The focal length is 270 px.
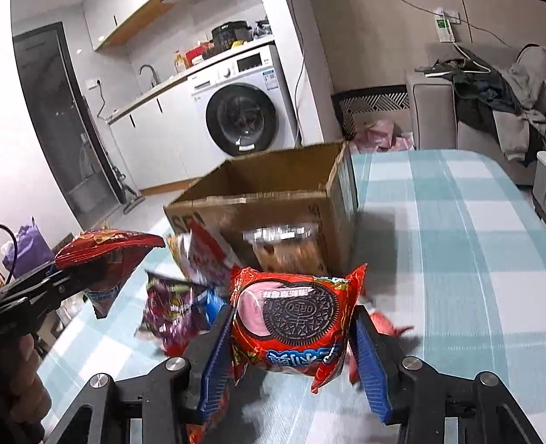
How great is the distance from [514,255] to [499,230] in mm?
54

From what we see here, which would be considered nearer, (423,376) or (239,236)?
(423,376)

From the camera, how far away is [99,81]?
228.4 centimetres

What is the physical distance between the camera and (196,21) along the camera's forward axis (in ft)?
6.568

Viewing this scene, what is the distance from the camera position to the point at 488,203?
13.23 inches

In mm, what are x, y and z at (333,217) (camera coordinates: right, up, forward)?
(57, 4, 249)

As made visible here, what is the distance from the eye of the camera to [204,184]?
0.419 meters

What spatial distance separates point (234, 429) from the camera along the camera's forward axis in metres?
0.185

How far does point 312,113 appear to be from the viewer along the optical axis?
174.8cm

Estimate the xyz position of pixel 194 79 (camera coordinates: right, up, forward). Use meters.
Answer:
(-0.601, 1.077, 1.770)

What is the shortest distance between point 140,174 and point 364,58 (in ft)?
8.339

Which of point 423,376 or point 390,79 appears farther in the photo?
point 390,79

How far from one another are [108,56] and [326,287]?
3.546 m

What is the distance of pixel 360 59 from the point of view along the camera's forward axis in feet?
6.131

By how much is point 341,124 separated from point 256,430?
7.464ft

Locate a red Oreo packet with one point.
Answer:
[293,320]

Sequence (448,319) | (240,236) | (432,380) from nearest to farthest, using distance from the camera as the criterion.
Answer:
(432,380) < (448,319) < (240,236)

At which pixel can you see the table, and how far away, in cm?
(478, 294), 22.2 cm

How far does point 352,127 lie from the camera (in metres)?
2.118
